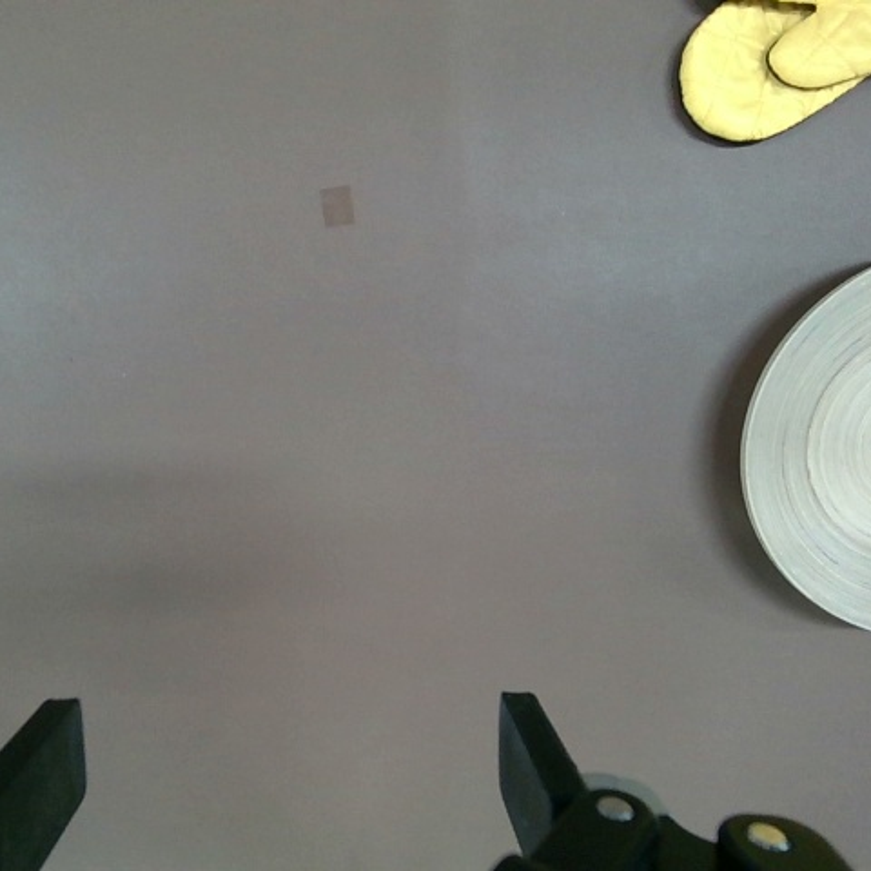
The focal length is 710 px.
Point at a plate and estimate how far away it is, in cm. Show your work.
Position in the image: (828, 440)
Endpoints: (827, 294), (827, 610)
Apparent span = 610 - 294 = 316 px
True span ≈ 24.5 cm
Depth = focal length × true span / apparent span = 710 × 24.5 / 316 = 55.0 cm
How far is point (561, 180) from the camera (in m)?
0.54
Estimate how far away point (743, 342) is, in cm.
54.8
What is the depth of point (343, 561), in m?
0.59
